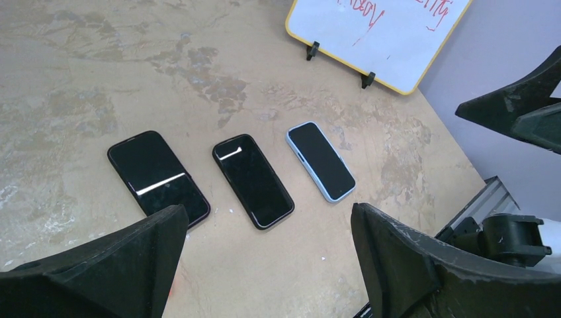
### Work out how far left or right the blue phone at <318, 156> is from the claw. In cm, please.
Should be 7 centimetres to the right.

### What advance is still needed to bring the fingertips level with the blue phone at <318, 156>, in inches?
Close to 11 inches.

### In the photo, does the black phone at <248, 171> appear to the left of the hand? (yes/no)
yes

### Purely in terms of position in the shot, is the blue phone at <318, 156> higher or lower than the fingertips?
The blue phone at <318, 156> is higher in the shot.

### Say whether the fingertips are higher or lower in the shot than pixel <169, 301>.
In the shot, the fingertips appear higher than pixel <169, 301>.

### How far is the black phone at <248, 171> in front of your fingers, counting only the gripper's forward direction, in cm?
Around 21 centimetres to go.

